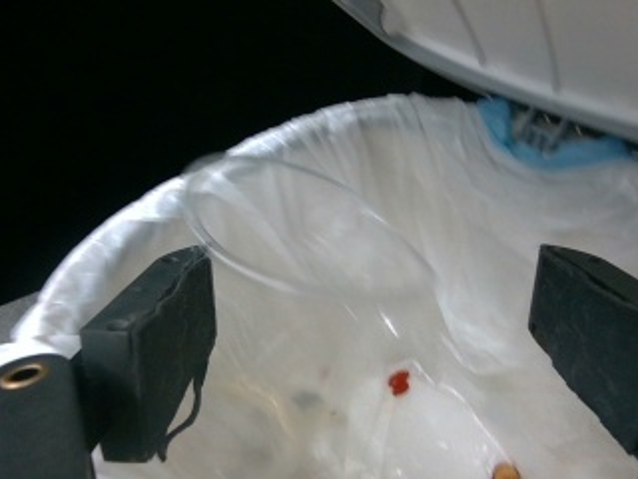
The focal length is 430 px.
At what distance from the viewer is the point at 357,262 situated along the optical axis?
271 millimetres

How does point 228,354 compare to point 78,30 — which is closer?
point 228,354

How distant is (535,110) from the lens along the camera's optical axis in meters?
0.174

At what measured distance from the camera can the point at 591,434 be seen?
21.1 cm

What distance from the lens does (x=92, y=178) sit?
102.9cm

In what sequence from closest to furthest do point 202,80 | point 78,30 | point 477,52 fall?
point 477,52 → point 78,30 → point 202,80

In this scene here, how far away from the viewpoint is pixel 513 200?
0.577 feet

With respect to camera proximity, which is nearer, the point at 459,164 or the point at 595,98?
the point at 595,98

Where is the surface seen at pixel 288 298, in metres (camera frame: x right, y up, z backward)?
(-0.018, -0.035, -0.257)

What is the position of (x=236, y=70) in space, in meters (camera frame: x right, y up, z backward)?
(-0.185, 0.379, -0.978)

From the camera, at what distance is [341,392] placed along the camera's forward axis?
0.296 m

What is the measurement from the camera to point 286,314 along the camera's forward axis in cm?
26.4

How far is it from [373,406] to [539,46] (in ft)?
0.779

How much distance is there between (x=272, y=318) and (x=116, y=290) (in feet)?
0.364

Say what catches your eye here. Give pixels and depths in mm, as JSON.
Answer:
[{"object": "thin translucent white bag", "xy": [471, 180], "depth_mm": 192}]

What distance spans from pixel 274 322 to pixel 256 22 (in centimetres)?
84.4

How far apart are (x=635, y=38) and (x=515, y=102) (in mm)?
72

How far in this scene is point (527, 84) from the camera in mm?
167
